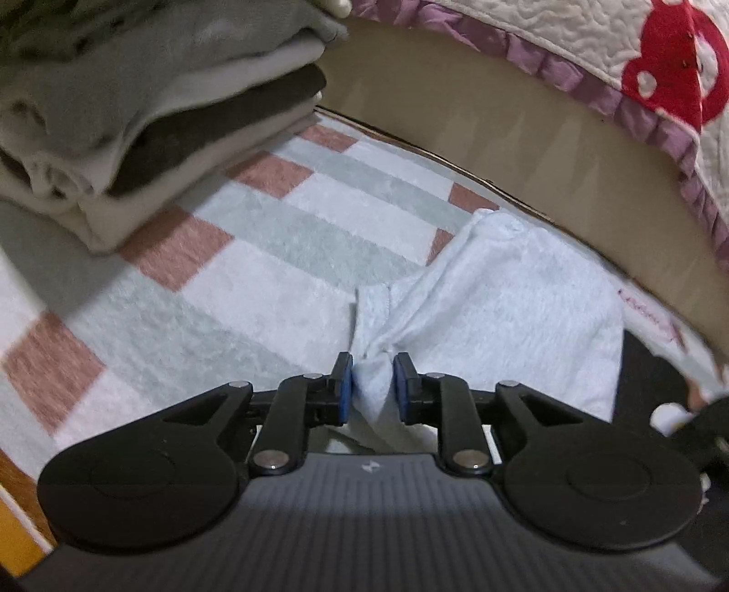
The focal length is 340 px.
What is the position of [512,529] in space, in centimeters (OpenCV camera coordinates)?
(2.4, 4.0, 4.2)

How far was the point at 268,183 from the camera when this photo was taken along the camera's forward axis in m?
0.292

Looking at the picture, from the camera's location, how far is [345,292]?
0.228 metres

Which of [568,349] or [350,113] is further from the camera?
[350,113]

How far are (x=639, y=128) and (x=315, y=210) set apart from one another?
16.72 inches

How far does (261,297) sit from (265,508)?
168mm

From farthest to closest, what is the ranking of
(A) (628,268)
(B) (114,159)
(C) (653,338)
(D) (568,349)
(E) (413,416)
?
1. (A) (628,268)
2. (C) (653,338)
3. (D) (568,349)
4. (B) (114,159)
5. (E) (413,416)

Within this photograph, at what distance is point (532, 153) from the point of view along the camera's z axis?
407 mm

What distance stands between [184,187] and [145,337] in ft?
0.418

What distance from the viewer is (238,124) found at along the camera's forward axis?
0.804 ft

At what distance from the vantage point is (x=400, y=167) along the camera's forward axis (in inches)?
15.46

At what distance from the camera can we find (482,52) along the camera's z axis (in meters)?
0.345

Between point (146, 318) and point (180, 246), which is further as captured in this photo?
point (180, 246)

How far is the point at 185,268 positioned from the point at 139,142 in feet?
0.289

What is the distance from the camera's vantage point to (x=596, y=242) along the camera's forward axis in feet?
1.438

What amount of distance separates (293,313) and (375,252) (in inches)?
3.59

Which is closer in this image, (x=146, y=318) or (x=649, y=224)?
(x=146, y=318)

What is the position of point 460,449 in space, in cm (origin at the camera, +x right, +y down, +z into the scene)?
(1.9, 3.4, 6.3)

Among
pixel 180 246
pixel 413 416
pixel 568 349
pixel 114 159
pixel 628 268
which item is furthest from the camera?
pixel 628 268

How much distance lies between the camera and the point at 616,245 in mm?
426

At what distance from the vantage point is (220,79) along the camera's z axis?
195 millimetres

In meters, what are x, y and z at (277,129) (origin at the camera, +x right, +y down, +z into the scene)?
(-0.100, -0.171, 0.337)

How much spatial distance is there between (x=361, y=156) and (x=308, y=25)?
0.554ft
